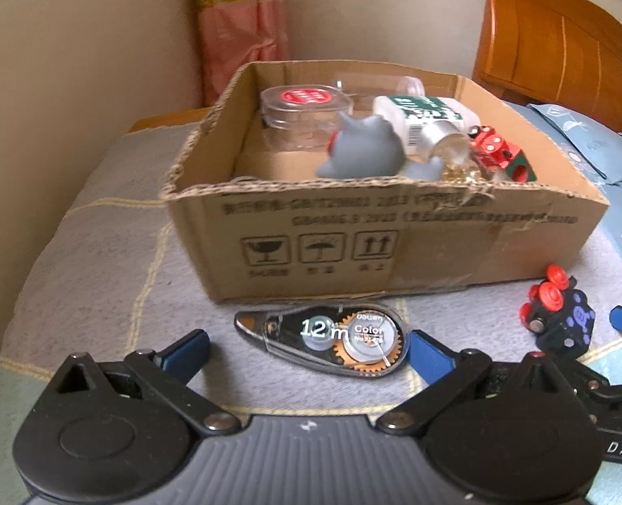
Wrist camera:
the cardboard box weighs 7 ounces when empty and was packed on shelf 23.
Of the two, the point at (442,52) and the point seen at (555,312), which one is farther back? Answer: The point at (442,52).
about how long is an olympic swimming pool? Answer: an olympic swimming pool is 50 meters long.
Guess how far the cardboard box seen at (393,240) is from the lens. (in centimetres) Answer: 12.6cm.
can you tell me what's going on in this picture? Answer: a black gripper with blue-padded fingers is reaching toward a black correction tape on a bed, with an open cardboard box of small items behind it.
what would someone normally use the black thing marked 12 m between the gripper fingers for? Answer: it looks like correction tape, which is used to cover up writing mistakes on paper.
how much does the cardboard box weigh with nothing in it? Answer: it weighs 7 ounces when empty.
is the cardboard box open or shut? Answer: the cardboard box is open at the top.
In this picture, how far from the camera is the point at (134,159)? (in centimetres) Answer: 25.8cm.
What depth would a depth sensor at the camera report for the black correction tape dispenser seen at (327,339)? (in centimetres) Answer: 13.4cm.
